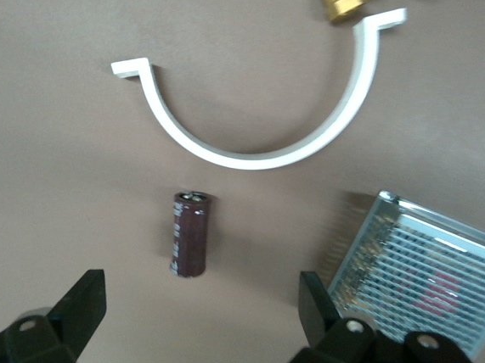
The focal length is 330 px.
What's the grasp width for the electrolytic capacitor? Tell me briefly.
The width across the electrolytic capacitor works out to 25 mm.
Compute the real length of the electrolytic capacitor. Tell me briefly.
The span of the electrolytic capacitor along its longest direction is 67 mm.
